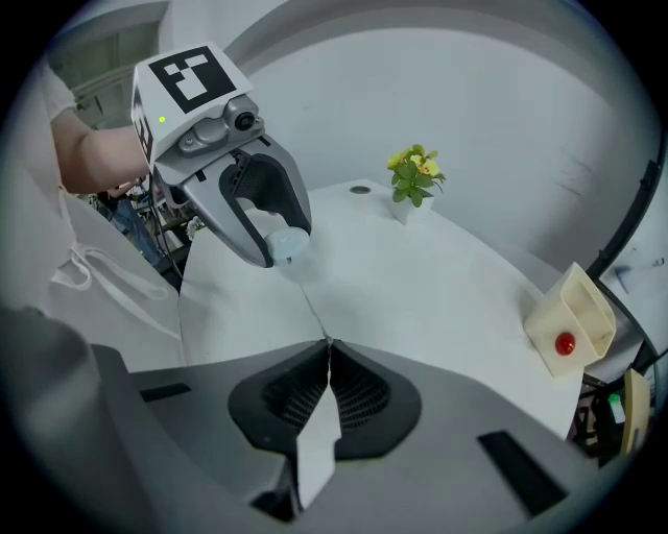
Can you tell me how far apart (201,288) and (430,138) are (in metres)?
0.742

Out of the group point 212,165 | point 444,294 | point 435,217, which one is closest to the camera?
point 212,165

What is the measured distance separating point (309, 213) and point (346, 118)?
601 millimetres

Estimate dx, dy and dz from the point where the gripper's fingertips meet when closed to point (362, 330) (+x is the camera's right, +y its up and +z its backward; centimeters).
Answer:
(4.0, -2.6, -7.5)

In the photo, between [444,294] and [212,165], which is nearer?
[212,165]

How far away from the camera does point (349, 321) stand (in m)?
0.190

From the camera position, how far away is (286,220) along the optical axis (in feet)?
0.570

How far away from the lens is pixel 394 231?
0.311m

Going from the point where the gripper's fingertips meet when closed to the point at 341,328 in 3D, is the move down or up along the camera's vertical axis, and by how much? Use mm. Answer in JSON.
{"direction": "down", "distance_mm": 24}

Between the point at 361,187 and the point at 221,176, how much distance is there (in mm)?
457

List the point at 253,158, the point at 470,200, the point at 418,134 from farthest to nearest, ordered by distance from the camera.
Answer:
the point at 470,200
the point at 418,134
the point at 253,158

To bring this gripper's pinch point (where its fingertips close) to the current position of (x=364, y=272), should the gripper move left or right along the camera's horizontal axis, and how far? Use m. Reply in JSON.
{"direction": "right", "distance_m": 0.052}

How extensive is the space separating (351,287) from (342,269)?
1.44 inches

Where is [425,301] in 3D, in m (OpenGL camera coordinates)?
(0.124, -0.051, -0.199)

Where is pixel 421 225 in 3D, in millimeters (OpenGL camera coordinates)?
(190, 88, -320)

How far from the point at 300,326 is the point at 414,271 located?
0.624ft

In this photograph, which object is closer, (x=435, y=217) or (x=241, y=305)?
(x=241, y=305)

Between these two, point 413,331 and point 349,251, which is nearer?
point 413,331

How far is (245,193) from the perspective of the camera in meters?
0.167

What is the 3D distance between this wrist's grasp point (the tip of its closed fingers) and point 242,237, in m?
0.102

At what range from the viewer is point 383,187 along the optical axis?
1.564 ft

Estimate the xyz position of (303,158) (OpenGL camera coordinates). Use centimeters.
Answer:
(-16.4, 54.2, -69.8)

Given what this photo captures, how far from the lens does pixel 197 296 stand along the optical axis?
0.223 metres

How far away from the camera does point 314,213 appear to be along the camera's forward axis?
0.380 metres

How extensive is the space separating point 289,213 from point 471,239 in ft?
1.205

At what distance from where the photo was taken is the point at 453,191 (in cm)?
46.6

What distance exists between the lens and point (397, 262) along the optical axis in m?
0.253
